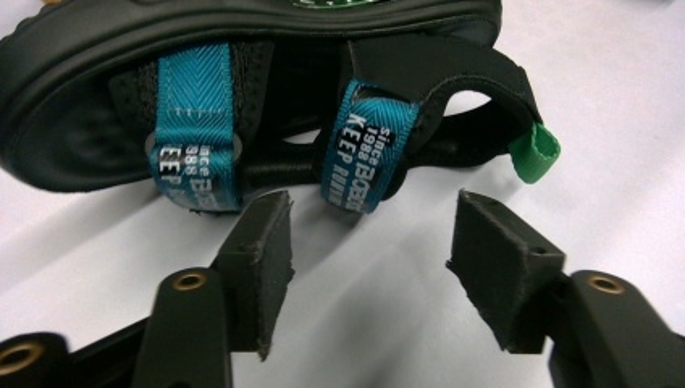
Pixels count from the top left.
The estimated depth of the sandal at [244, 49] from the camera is 10.7 centimetres.
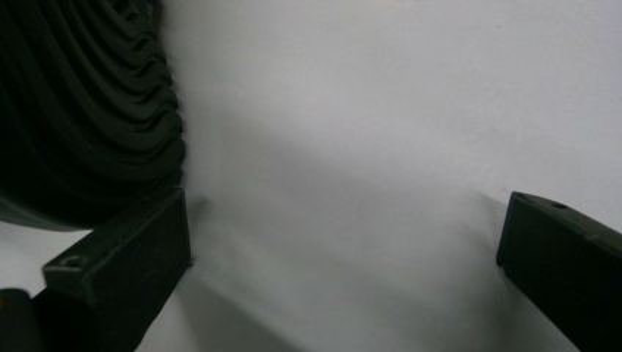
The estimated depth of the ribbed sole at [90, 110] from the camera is 7.1 centimetres.
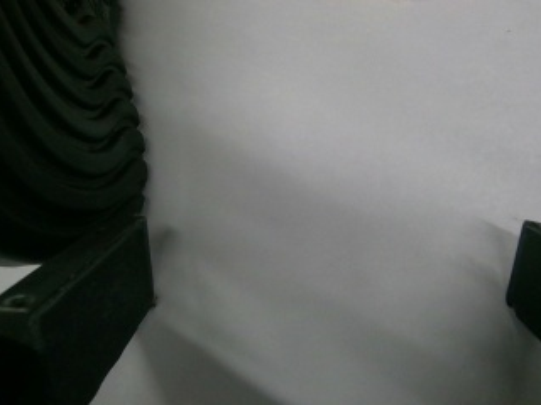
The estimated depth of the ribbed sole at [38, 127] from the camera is 7.4 centimetres.
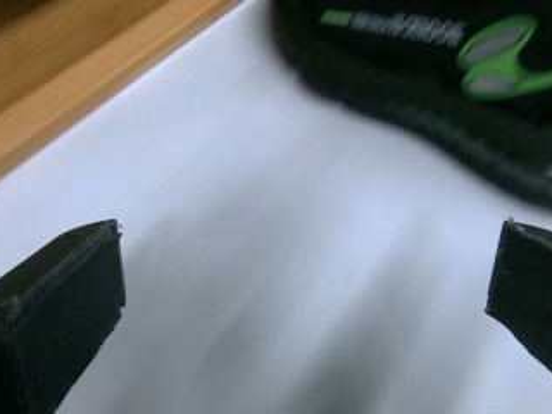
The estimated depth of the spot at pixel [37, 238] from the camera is 14.8 centimetres.
